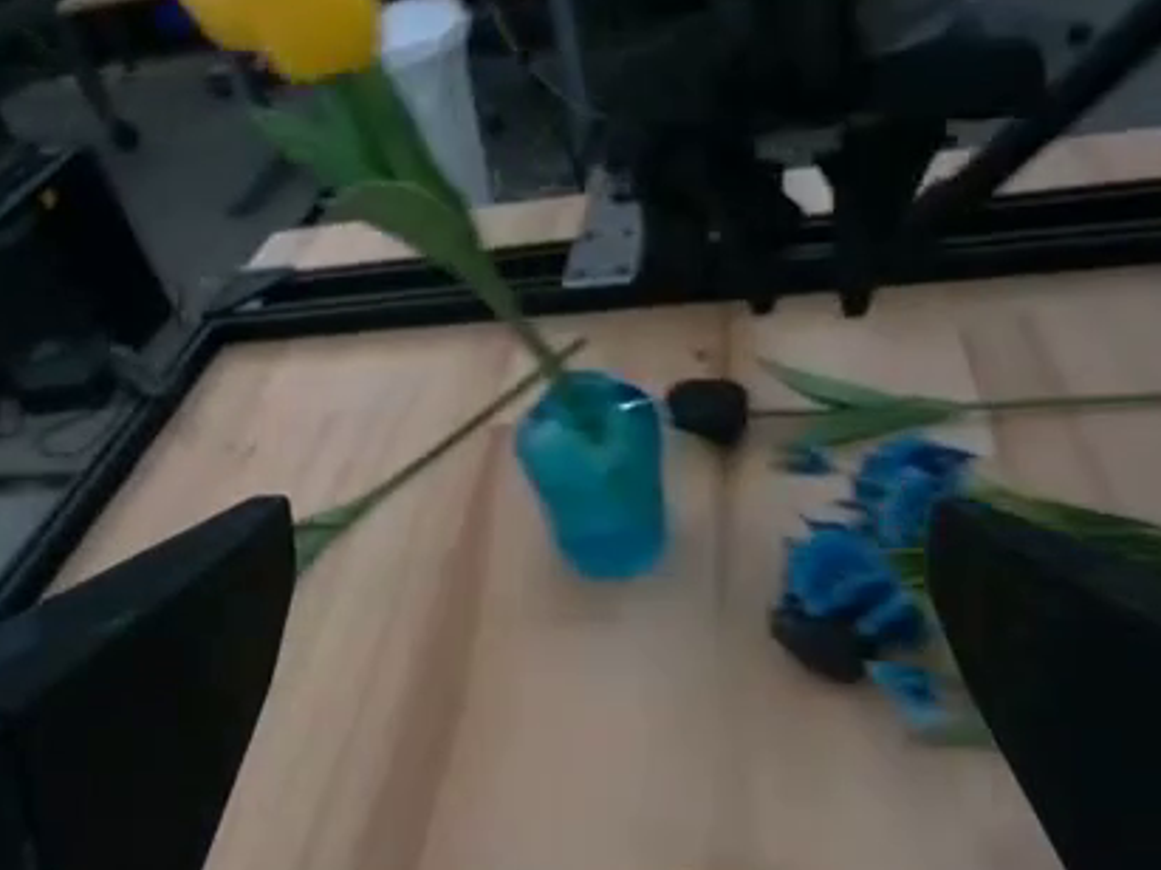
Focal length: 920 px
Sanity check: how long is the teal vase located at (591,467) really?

10.1 cm

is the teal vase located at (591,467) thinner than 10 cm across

yes

